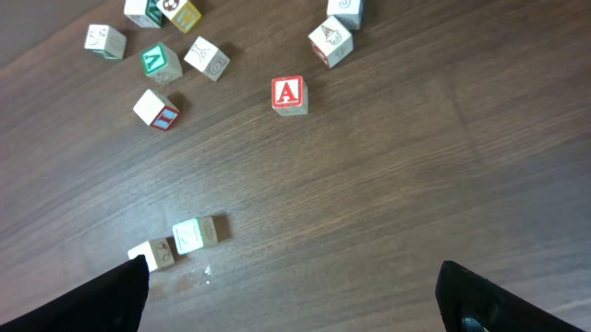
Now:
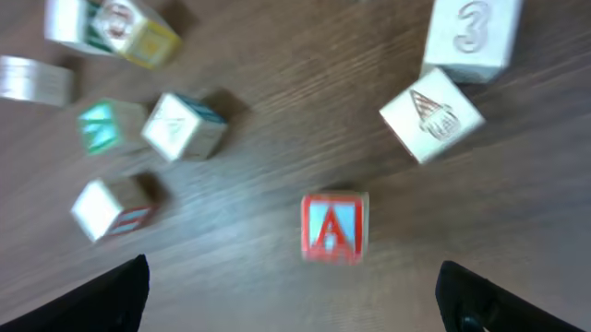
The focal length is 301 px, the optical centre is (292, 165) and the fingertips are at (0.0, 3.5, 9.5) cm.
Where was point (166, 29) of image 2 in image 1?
[196, 10]
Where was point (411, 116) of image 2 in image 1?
[322, 36]
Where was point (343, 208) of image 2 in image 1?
[291, 82]
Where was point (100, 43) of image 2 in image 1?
[153, 17]
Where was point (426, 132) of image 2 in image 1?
[328, 42]
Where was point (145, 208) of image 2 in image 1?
[176, 113]
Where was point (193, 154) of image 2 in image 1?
[212, 73]
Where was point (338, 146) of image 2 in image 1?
[291, 66]
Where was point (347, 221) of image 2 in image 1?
[294, 88]
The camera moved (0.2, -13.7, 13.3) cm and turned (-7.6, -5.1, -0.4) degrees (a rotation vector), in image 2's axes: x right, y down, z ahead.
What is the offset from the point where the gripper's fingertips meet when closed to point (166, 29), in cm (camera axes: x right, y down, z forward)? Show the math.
In image 1: (196, 10)
Lens distortion: small
Corrected for the turn = (196, 10) rotated by (7.6, 5.1, 0.4) degrees = (220, -40)
Disparity in y = -40 - 29 = -69 px
Pixels from centre = -40 - 165 = -205 px
Depth = (focal length * move down - pixels from centre * move ahead) / disparity = (301 * (-13.7) - (-205) * 13.3) / (-69) = (-4123.7 - (-2726.5)) / (-69) = -1397.2 / (-69) = 20.2 cm
Right of the camera = (x - centre x) * depth / focal length = (166 - 292) * 20.2 / 301 = -8.5 cm
Down from the camera = (y - centre y) * depth / focal length = (29 - 165) * 20.2 / 301 = -9.1 cm
Offset = (right, down, depth) - fingertips = (-8.5, -9.1, 20.2) - (0.0, 3.5, 9.5) = (-8.5, -12.6, 10.7) cm
Between the fingers? no
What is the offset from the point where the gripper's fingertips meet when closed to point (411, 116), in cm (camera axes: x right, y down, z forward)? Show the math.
In image 1: (322, 36)
Lens distortion: small
Corrected for the turn = (322, 36) rotated by (7.6, 5.1, 0.4) degrees = (354, -16)
Disparity in y = -16 - 116 = -132 px
Pixels from centre = -16 - 165 = -181 px
Depth = (focal length * move down - pixels from centre * move ahead) / disparity = (301 * (-13.7) - (-181) * 13.3) / (-132) = (-4123.7 - (-2407.3)) / (-132) = -1716.4 / (-132) = 13.0 cm
Right of the camera = (x - centre x) * depth / focal length = (411 - 292) * 13.0 / 301 = 5.1 cm
Down from the camera = (y - centre y) * depth / focal length = (116 - 165) * 13.0 / 301 = -2.1 cm
Offset = (right, down, depth) - fingertips = (5.1, -2.1, 13.0) - (0.0, 3.5, 9.5) = (5.1, -5.6, 3.5) cm
Between the fingers? no
